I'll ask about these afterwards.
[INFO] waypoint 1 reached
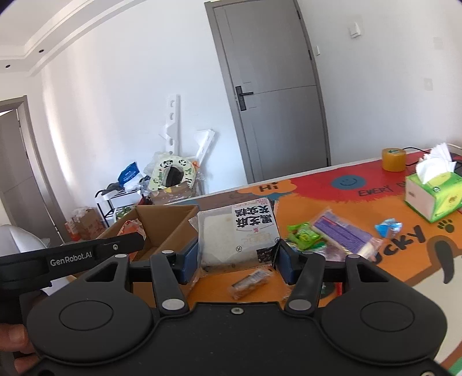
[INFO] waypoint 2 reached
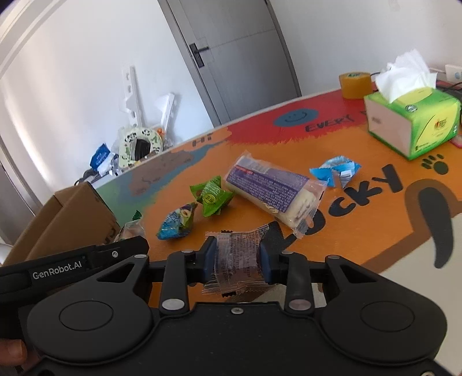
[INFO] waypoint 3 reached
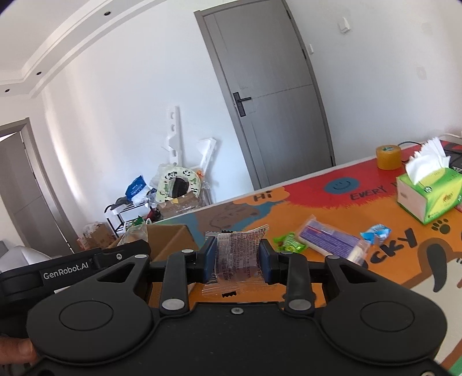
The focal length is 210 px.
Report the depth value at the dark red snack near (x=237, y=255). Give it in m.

roughly 0.13 meters

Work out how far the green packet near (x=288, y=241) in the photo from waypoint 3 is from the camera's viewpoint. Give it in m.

roughly 0.33 meters

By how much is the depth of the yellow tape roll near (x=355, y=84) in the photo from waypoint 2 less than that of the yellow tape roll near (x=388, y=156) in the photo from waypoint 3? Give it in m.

0.09 meters

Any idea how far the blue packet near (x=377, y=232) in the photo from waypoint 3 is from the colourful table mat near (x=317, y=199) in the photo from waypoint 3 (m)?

roughly 0.22 meters

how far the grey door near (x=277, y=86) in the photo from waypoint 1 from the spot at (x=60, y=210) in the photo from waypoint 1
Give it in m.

roughly 2.84 meters

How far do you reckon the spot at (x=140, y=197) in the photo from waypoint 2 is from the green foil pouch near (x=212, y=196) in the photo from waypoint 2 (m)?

roughly 0.20 meters

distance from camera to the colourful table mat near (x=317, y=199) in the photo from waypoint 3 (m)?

roughly 0.48 meters

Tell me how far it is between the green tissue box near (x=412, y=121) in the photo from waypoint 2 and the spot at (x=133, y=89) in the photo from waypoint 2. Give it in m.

roughly 1.87 meters

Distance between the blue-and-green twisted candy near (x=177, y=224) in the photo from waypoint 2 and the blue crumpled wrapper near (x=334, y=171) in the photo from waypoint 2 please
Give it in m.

roughly 0.17 meters

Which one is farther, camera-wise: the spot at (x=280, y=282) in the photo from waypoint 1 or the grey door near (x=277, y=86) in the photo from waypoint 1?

the grey door near (x=277, y=86) in the photo from waypoint 1

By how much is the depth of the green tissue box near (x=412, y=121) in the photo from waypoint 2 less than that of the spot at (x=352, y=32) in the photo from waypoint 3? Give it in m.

0.66 meters

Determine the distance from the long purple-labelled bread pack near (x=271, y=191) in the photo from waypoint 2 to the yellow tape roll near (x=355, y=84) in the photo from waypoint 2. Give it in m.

roughly 0.35 meters

